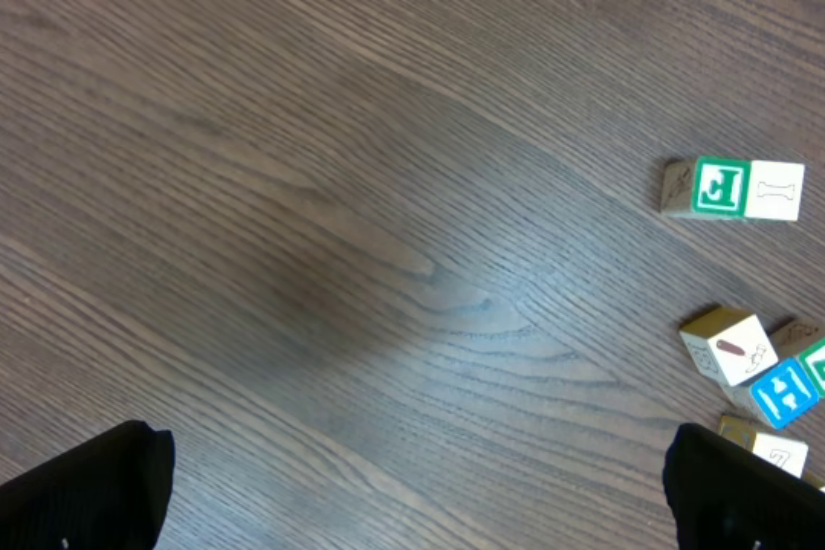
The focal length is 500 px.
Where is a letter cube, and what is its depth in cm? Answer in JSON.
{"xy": [726, 341], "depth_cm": 27.0}
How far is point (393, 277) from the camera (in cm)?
29.6
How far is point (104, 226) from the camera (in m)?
0.291
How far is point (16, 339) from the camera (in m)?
0.293
